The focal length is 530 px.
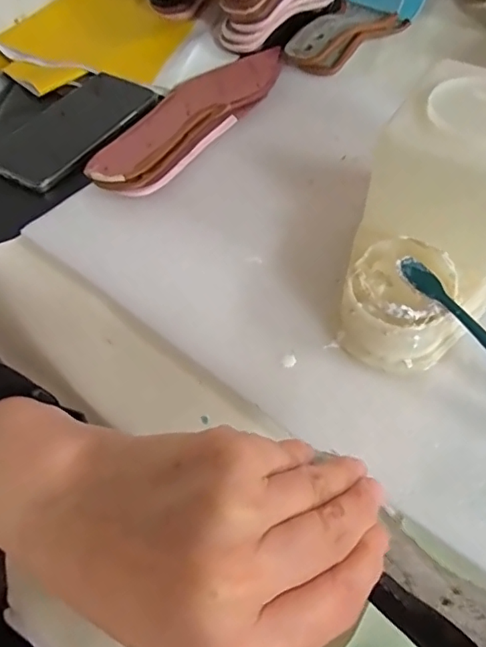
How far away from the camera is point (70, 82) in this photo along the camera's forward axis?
549mm

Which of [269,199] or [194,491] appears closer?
[194,491]

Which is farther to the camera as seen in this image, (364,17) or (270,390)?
(364,17)

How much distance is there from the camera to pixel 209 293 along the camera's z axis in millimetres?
395

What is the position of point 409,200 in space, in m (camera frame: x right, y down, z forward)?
(0.108, -0.079, 0.332)

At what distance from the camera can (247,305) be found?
390 millimetres

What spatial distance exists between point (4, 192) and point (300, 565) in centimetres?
42.0

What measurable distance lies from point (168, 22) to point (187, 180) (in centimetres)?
28.7

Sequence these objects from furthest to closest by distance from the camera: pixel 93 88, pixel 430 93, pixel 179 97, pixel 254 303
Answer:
pixel 93 88 → pixel 179 97 → pixel 254 303 → pixel 430 93

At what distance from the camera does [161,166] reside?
449 millimetres

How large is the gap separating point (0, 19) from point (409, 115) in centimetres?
52.9

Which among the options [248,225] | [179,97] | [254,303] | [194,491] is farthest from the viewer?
[179,97]

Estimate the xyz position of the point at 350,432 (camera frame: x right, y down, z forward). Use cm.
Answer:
(6.5, 6.6, 31.9)

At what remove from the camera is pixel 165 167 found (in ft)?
1.474

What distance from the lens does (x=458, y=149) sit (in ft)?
1.015

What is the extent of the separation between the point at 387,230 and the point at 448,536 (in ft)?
0.627

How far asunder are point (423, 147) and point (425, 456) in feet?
0.611

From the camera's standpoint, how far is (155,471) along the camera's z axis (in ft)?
0.550

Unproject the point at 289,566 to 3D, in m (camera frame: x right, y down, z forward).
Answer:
(0.014, 0.069, 0.153)

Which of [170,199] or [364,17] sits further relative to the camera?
[364,17]

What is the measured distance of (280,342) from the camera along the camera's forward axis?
1.204 ft

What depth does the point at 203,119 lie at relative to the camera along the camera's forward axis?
486 millimetres

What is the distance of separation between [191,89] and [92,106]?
0.260 metres
